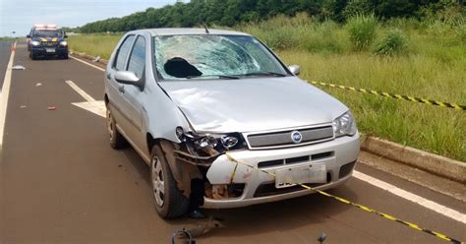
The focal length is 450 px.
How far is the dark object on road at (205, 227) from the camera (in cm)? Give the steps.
Edges: (188, 233), (223, 218)
Real size ≈ 30.2 cm
Size in pixels = √((223 − 188)² + (233 − 218)²) = 38 px
Depth = focal length × real size / size in pixels = 450 × 30.2 / 38 = 357.6 cm
